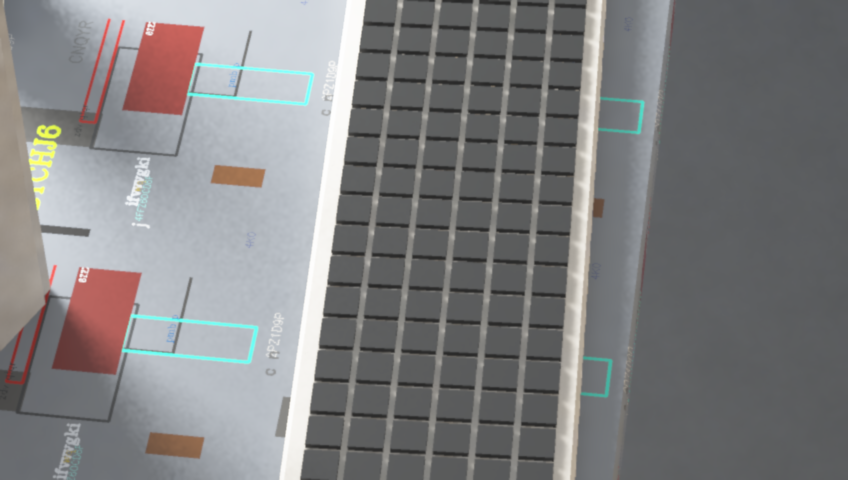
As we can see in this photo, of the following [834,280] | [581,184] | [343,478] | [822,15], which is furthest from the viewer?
[822,15]

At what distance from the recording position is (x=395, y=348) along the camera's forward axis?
4.723ft

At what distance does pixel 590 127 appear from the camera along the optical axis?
1528mm

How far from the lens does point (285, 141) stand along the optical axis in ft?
5.069

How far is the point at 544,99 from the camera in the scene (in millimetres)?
1541

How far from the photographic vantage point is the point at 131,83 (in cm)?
157.3

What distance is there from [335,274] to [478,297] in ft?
0.223

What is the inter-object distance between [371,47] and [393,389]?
0.214 meters

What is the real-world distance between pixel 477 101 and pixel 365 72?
5.9cm

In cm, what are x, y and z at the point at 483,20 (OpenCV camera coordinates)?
(3.0, -11.0, 157.4)

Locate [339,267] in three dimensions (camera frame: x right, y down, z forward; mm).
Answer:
(-39, 13, 1468)

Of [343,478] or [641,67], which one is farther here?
[641,67]

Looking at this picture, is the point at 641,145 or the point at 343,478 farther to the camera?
the point at 641,145

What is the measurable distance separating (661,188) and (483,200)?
103.8 centimetres

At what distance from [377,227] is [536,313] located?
9.1cm

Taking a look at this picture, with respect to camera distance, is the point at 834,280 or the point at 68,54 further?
the point at 834,280

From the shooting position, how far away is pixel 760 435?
92.80 inches

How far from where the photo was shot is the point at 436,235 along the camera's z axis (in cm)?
148.0

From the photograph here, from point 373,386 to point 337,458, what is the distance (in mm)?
43

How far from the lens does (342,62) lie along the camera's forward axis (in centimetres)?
156.0

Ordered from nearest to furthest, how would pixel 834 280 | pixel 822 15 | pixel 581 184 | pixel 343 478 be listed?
pixel 343 478, pixel 581 184, pixel 834 280, pixel 822 15

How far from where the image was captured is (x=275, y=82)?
1572mm

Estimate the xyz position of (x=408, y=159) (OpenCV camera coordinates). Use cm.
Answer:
(-0.7, -3.9, 151.2)
